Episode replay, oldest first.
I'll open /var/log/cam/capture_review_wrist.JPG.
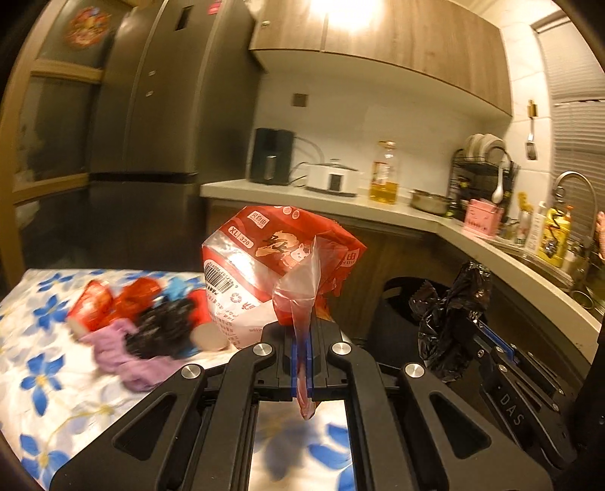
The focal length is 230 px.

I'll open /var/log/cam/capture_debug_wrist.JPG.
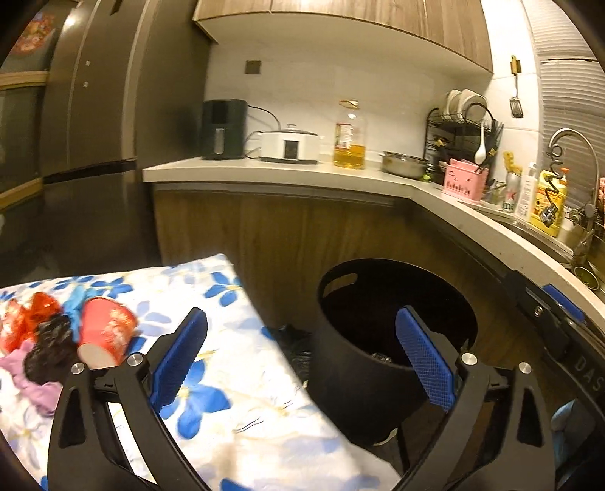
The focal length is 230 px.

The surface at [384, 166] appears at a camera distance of 108.9 centimeters.
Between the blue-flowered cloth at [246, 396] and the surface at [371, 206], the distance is 71.0 centimeters.
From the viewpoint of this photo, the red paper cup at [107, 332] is 17.9 centimeters away.
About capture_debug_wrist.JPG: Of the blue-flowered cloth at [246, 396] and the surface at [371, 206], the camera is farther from the surface at [371, 206].
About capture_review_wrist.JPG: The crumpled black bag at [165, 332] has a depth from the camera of 21.9 centimeters.
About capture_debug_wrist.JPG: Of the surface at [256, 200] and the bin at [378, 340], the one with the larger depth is the surface at [256, 200].
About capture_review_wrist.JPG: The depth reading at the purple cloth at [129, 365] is 17.8 centimeters.
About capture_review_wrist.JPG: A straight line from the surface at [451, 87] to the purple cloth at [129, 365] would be 151.1 centimeters long.
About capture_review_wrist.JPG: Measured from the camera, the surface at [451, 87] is 81.4 centimeters away.
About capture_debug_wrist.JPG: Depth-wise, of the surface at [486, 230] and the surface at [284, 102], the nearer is the surface at [486, 230].
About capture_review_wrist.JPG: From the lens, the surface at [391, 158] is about 108.6 centimeters away.
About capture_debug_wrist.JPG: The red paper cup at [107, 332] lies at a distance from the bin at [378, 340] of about 43.8 centimeters.
